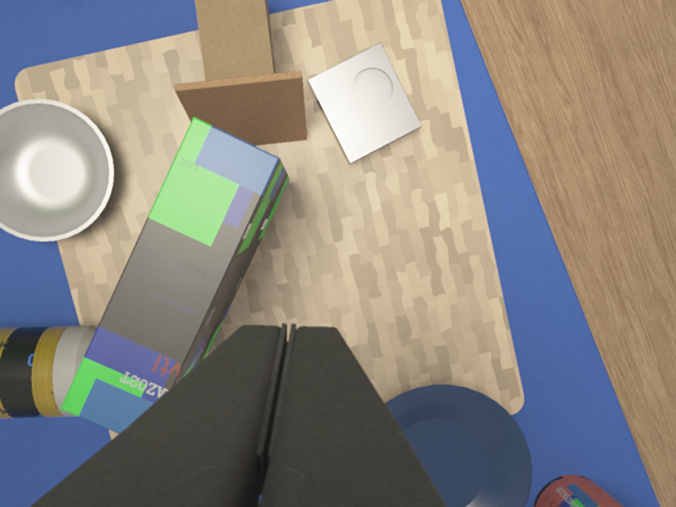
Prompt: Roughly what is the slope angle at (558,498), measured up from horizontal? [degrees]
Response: 87

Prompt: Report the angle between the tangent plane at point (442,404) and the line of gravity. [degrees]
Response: 63

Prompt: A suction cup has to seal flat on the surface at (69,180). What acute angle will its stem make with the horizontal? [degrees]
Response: 90

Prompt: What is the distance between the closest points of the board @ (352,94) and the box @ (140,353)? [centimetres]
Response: 4.7

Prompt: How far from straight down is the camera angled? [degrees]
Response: 5

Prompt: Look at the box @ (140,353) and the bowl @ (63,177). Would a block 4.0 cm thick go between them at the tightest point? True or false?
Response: true

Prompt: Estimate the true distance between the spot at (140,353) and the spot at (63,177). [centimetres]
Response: 24.2

